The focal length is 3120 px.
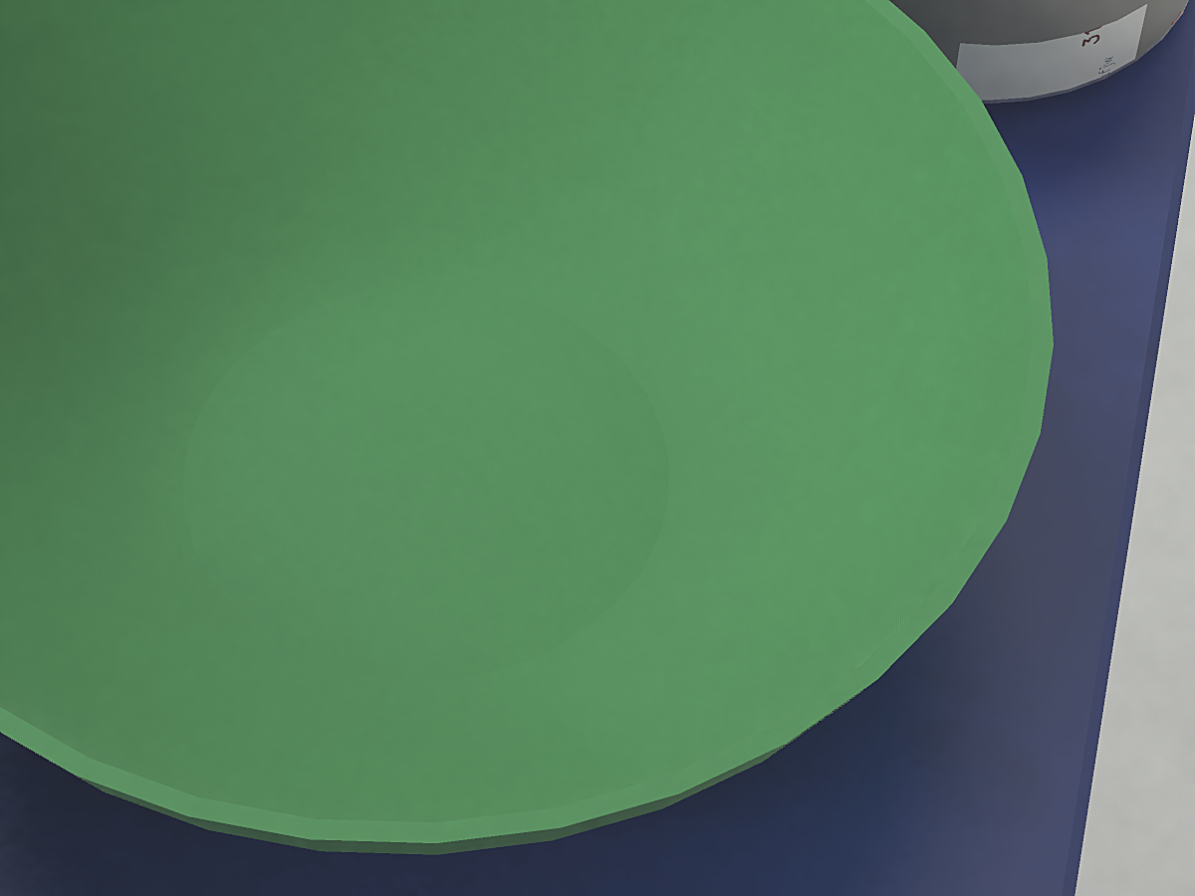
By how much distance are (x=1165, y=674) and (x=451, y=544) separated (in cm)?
114.5

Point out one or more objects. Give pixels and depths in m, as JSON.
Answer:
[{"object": "bowl", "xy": [488, 396], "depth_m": 0.500}]

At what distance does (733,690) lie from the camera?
17.80 inches

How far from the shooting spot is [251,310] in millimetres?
508

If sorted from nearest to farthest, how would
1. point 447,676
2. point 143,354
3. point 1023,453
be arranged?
point 1023,453, point 447,676, point 143,354

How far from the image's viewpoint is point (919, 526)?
1.489ft

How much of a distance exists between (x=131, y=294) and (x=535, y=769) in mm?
111

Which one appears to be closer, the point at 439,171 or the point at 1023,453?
the point at 1023,453

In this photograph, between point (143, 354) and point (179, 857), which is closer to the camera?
point (179, 857)

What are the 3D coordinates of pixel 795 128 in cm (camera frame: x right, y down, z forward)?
(3.2, -5.1, 50.1)

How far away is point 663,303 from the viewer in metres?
0.509

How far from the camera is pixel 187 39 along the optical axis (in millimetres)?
508

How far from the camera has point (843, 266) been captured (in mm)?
494

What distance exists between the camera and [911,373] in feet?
1.563

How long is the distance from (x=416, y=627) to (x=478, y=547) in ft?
0.057

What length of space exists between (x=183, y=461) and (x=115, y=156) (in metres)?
0.053

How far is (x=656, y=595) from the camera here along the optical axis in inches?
18.78

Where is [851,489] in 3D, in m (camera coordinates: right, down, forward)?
(0.039, 0.006, 0.474)
